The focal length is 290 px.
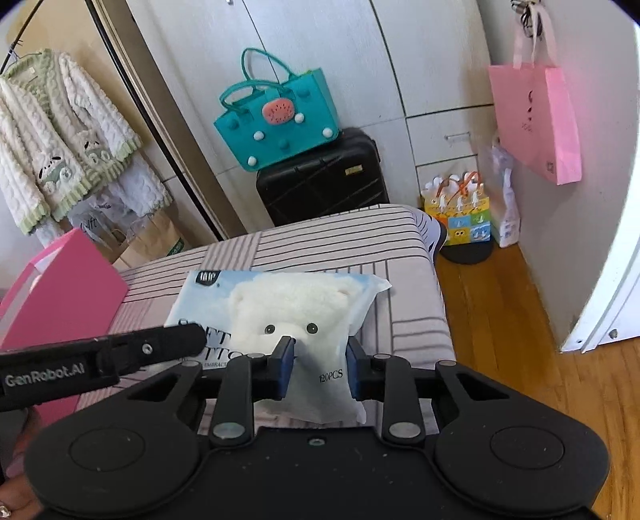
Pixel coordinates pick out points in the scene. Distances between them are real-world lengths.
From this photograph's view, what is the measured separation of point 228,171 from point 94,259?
2.610ft

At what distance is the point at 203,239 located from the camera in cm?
135.9

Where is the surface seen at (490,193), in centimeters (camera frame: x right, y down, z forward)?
(60.9, -29.8, 88.8)

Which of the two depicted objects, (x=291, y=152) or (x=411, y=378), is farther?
(x=291, y=152)

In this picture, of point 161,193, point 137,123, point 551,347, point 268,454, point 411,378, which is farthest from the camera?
point 161,193

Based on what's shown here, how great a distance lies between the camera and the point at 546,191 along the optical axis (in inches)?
24.23

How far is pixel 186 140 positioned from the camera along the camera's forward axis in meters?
1.078

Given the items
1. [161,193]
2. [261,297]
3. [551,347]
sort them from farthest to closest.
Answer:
[161,193]
[551,347]
[261,297]

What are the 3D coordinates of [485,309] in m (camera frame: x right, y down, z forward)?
(0.556, 0.101, 0.869)

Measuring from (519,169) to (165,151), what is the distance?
3.495 ft

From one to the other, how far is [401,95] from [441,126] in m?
0.177

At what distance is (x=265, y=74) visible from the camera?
75.2 centimetres

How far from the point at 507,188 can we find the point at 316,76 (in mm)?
682

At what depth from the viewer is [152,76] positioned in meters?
0.860

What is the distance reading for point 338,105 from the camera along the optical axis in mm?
827

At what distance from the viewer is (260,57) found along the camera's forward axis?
0.712 meters

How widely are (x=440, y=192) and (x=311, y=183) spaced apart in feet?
1.614

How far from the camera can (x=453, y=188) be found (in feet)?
3.116

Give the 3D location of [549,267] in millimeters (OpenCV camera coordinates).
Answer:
(713, -35, 710)

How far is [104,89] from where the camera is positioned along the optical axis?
0.780 m

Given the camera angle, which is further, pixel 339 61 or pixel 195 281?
pixel 339 61

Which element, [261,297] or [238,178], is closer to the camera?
[261,297]

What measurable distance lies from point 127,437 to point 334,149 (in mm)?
807
